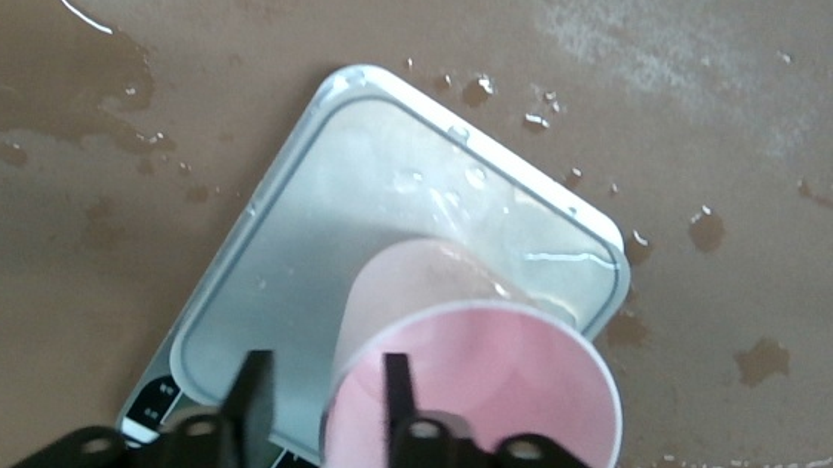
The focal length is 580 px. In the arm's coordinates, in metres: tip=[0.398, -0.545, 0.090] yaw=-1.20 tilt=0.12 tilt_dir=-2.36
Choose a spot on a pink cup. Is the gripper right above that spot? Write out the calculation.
Pink cup: at (478, 400)
Spot straight below the gripper: (327, 392)
Error right in the picture: about 0.056 m
Error up in the picture: about -0.027 m
Picture right, in the arm's axes = (cos(yaw), sin(yaw)) = (cos(-1.20), sin(-1.20)) = (0.362, -0.932)
Picture up, in the arm's axes = (-sin(yaw), cos(yaw)) = (0.932, 0.362)
Move = error right * picture right + error up * picture up = 0.056 * (0.362, -0.932) + (-0.027) * (0.932, 0.362) = (-0.005, -0.062) m
Goal = tip + move = (0.398, -0.545) + (-0.005, -0.062) = (0.393, -0.607) m
Distance to move = sqrt((-0.005)^2 + (-0.062)^2) = 0.062 m
Lined up (within 0.02 m)? 0.062 >= 0.02, so no
